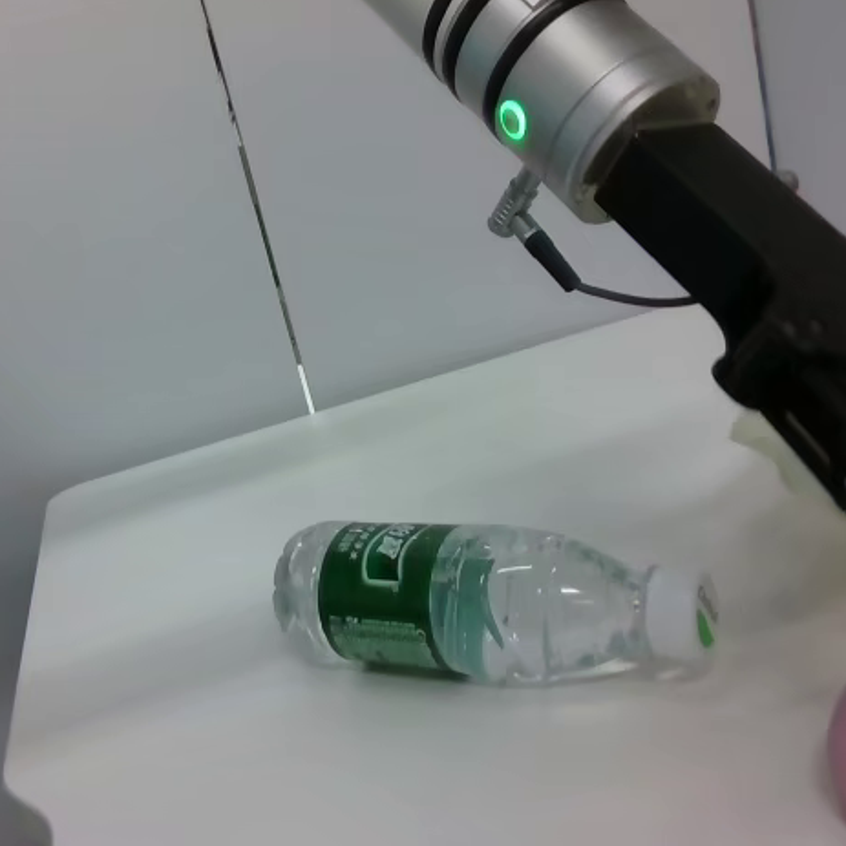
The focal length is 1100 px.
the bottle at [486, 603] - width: 6 cm
